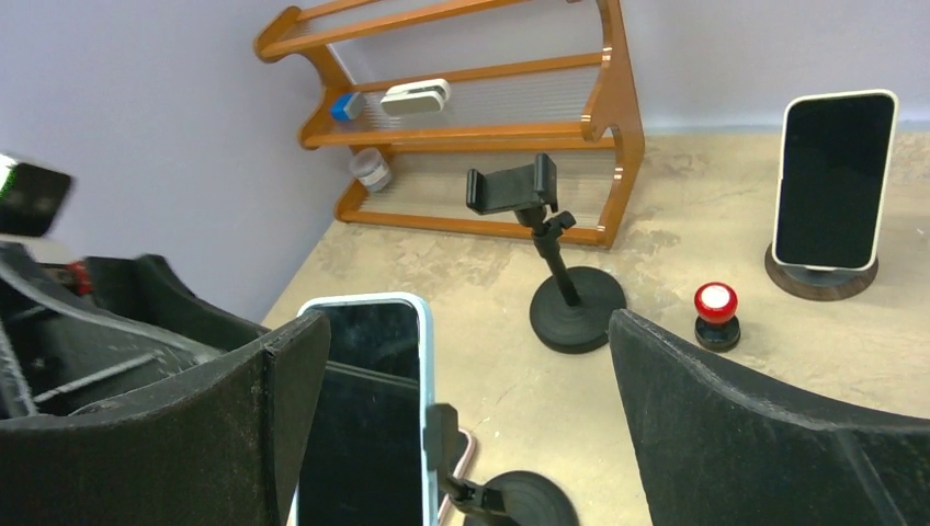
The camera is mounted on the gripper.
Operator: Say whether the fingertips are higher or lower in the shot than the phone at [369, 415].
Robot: Higher.
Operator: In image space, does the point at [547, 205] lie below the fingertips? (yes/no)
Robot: No.
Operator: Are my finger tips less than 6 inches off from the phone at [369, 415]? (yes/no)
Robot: Yes.
